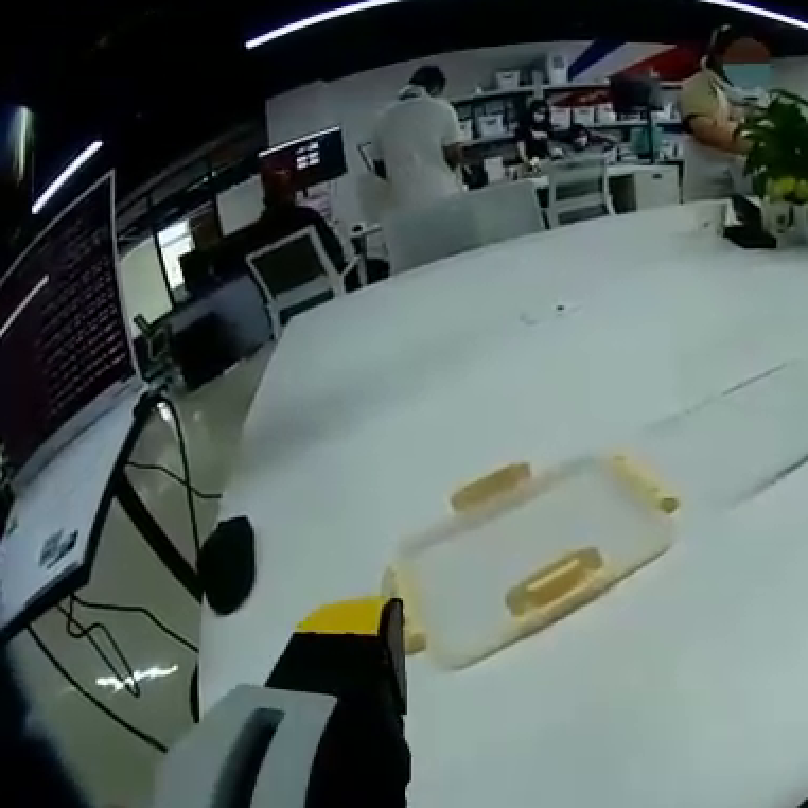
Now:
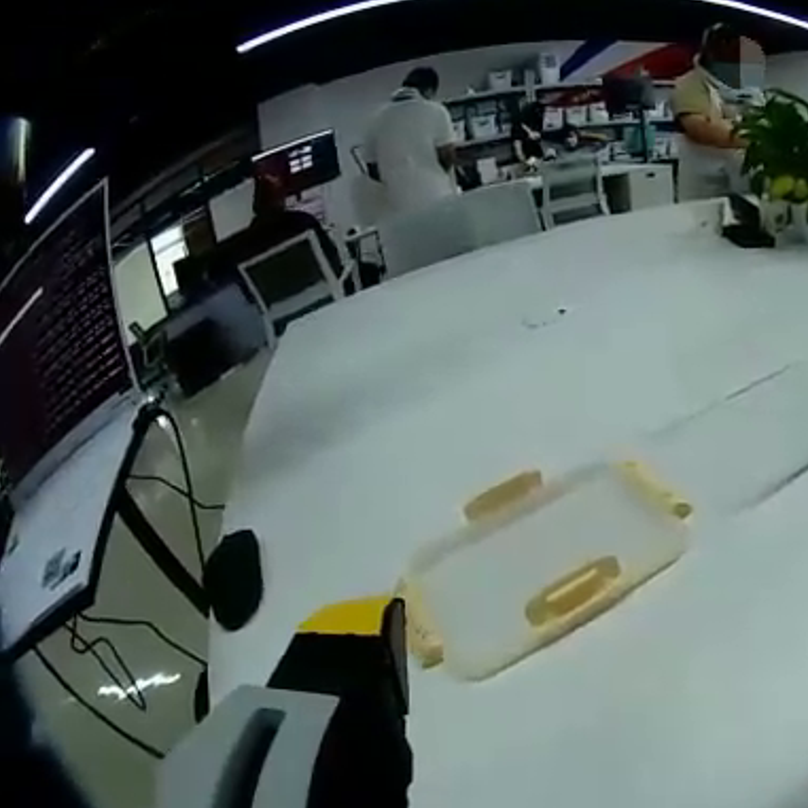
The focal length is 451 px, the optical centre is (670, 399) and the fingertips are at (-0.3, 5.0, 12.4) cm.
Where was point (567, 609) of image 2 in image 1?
[548, 600]
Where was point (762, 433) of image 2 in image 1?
[756, 430]
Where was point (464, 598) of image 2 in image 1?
[448, 587]
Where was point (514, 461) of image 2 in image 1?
[503, 455]
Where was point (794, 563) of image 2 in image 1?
[784, 559]
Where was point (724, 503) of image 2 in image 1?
[718, 496]
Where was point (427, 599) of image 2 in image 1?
[410, 587]
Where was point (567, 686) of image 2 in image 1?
[547, 676]
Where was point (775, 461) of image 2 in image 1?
[768, 457]
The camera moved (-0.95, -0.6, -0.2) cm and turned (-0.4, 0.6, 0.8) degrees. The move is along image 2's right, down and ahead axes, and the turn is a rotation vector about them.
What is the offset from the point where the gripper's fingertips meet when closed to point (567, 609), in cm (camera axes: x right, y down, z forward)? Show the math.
Same point in image 1: (548, 600)
Lens distortion: noticeable, but triangulation still works here
Without the rotation = (548, 600) rotated by (0.4, -0.6, -0.8) degrees = (546, 599)
Parallax in x = 546 - 567 = -21 px
Pixels from centre = 546 - 670 = -124 px
Depth = (focal length · move right - pixels from centre · move ahead) / parallax = (451 · (-0.95) - (-124) · (-0.2)) / (-21) = (-428.45 - 24.8) / (-21) = -453.25 / (-21) = 21.6 cm
Right of the camera ≈ -5.5 cm
Down from the camera ≈ 11.2 cm
Offset = (right, down, depth) - fingertips = (-5.5, 11.2, 21.6) - (-0.3, 5.0, 12.4) = (-5.2, 6.2, 9.2) cm
Is that point where the fingertips would close? no
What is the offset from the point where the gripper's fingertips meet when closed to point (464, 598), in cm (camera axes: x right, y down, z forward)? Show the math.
Same point in image 1: (448, 587)
Lens distortion: too large to triangulate
Depth ≈ 23.9 cm
Right of the camera ≈ -12.8 cm
Down from the camera ≈ 12.4 cm
Offset = (right, down, depth) - fingertips = (-12.8, 12.4, 23.9) - (-0.3, 5.0, 12.4) = (-12.5, 7.4, 11.5) cm
Is that point where the fingertips would close? no
